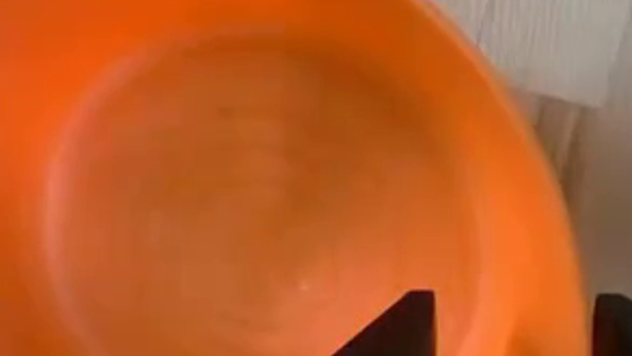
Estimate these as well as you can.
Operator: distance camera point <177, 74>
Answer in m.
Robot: 0.137 m
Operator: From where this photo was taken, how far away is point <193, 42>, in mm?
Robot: 134 mm
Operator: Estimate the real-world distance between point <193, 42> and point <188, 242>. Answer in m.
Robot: 0.038 m
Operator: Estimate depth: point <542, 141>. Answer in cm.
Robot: 12.2 cm
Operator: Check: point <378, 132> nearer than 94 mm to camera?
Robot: no
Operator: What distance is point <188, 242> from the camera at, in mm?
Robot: 143 mm
